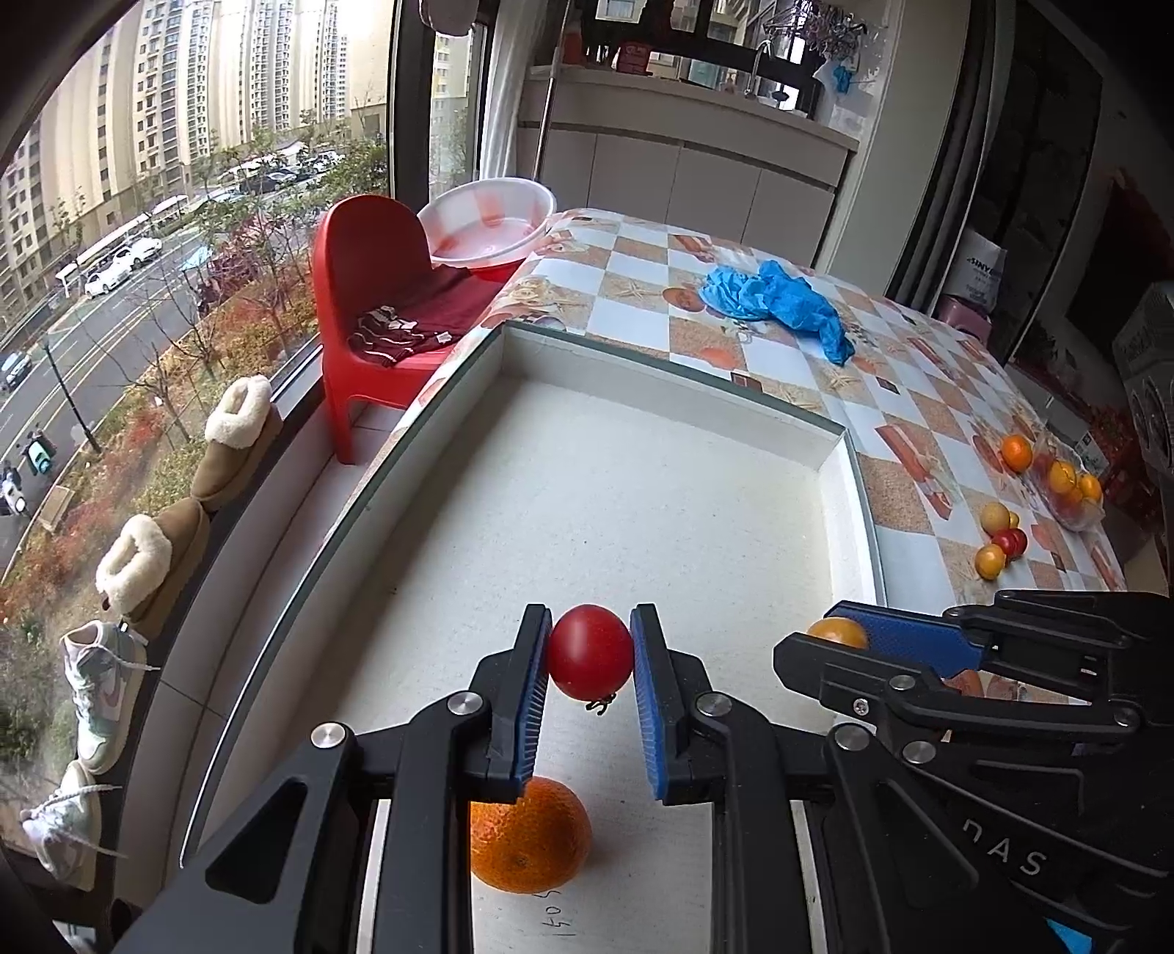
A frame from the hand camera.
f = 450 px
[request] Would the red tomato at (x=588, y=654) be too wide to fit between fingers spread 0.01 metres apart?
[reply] Yes.
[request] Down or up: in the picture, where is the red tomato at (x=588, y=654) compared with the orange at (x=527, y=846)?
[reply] up
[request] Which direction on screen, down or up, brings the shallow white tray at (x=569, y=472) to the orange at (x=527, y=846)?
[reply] down
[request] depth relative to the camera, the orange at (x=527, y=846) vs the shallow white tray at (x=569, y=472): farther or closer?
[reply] closer
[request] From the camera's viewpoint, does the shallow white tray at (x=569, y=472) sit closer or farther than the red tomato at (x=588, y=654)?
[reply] farther
